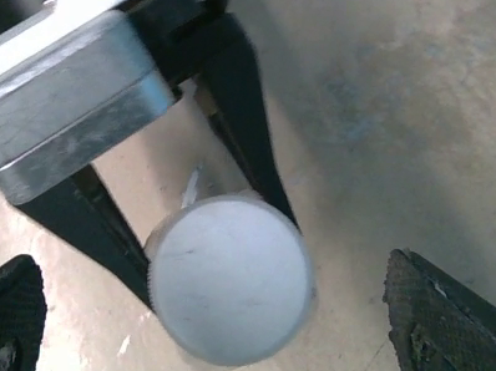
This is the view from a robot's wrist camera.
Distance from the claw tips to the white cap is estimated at 0.020m.
